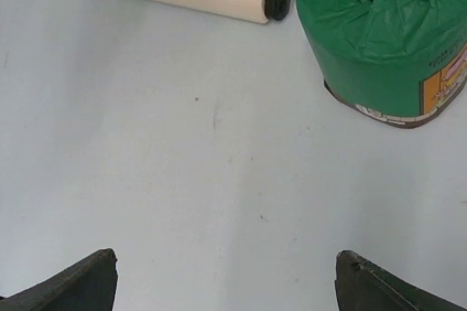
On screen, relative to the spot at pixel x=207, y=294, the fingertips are higher.
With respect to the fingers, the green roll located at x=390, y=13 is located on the right.
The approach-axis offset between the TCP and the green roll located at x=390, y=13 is 159 millimetres.
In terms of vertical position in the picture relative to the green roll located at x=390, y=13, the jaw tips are further down.
